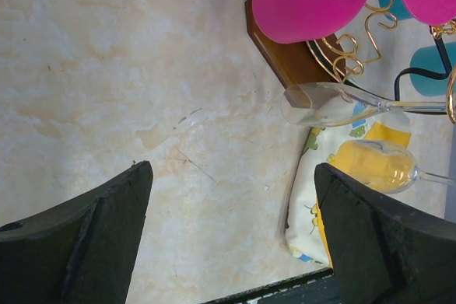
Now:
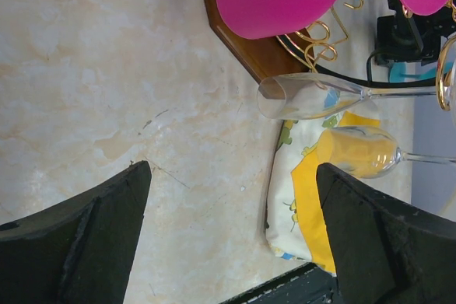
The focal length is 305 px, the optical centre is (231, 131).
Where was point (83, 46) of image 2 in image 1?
[133, 47]
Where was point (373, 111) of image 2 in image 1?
[404, 124]
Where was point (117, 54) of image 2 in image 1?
[160, 55]
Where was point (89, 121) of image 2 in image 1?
[133, 114]
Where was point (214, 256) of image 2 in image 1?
[234, 248]
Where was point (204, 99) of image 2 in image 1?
[235, 101]
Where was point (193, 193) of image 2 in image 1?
[219, 187]
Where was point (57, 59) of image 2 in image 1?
[110, 58]
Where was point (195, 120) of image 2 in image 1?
[226, 120]
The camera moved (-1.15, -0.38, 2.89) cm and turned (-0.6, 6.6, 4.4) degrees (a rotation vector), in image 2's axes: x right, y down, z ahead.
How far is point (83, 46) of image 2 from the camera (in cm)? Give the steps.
In image 1: (133, 47)
Lens distortion: small
With the camera's turn undone = (133, 47) rotated by (0.6, -6.6, -4.4) degrees = (85, 49)
Shift in y = 49 - 46 = 3 px, too small to triangulate
Estimated depth: about 31.5 cm
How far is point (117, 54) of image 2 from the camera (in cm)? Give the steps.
In image 1: (160, 55)
Lens distortion: small
With the camera's turn undone = (160, 55) rotated by (0.6, -6.6, -4.4) degrees = (115, 56)
Shift in x = 115 - 117 = -2 px, too small to triangulate
Estimated depth: about 33.5 cm
